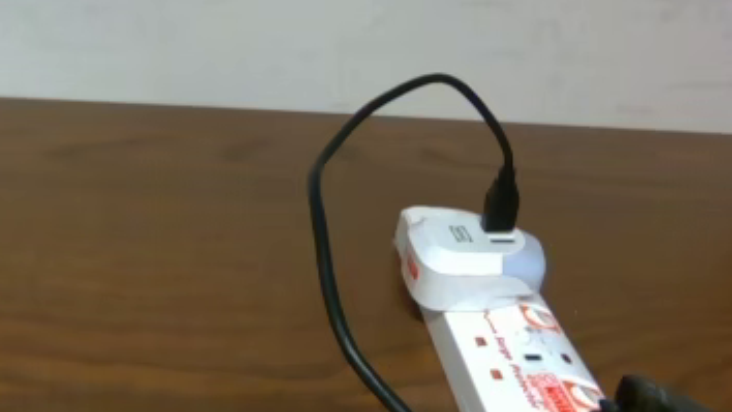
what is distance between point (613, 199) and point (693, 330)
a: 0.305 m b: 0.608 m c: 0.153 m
c
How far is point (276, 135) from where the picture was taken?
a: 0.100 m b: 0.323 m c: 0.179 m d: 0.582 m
d
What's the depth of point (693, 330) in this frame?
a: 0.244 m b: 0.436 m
b
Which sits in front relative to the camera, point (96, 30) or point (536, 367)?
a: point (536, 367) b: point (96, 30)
a
